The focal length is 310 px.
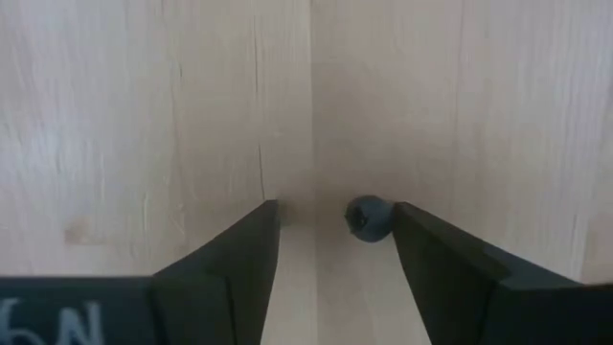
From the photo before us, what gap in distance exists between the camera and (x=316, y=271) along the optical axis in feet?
0.324

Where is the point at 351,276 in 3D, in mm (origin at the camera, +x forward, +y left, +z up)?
(99, -14, -33)

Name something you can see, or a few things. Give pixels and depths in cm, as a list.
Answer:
- small round dark berry (368,218): 9.3 cm

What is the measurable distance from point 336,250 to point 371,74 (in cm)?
5.3

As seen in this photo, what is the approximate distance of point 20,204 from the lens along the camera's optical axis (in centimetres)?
9.9

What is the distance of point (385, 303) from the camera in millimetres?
101

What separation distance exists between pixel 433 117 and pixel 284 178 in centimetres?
4.6

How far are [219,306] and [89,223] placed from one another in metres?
0.064

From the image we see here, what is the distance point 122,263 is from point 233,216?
0.136 feet

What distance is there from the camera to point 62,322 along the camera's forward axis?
0.037 m

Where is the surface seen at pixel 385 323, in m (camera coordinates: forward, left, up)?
(0.103, -0.026, -0.050)

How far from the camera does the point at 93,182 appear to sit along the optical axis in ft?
0.316

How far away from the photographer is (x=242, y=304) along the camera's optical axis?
0.075 metres

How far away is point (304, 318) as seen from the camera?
103 mm

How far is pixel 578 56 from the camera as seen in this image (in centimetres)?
8.4
